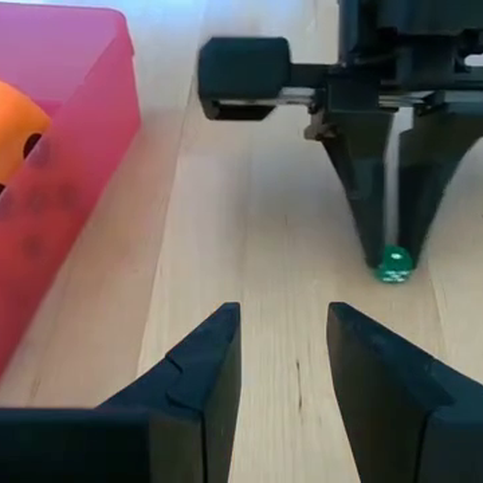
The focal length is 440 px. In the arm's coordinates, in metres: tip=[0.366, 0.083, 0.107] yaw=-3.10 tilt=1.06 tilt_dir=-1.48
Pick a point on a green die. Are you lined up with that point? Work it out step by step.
Green die: at (392, 266)
Going straight down, the gripper lands at: (285, 443)
Error right in the image ≈ 0.059 m
Error up in the image ≈ 0.076 m
Image right, in the arm's axes = (cos(yaw), sin(yaw)) = (cos(-3.10), sin(-3.10)) = (-0.999, -0.042)
Image up, in the arm's axes = (-sin(yaw), cos(yaw)) = (0.042, -0.999)
Move = error right · image right + error up · image up = 0.059 · (-0.999, -0.042) + 0.076 · (0.042, -0.999) = (-0.056, -0.078) m
Goal = tip + move = (0.366, 0.083) + (-0.056, -0.078) = (0.310, 0.005) m
Distance to move = √((-0.056)² + (-0.078)²) = 0.096 m
Lined up (within 0.02 m)? 0.096 ≥ 0.02, so no
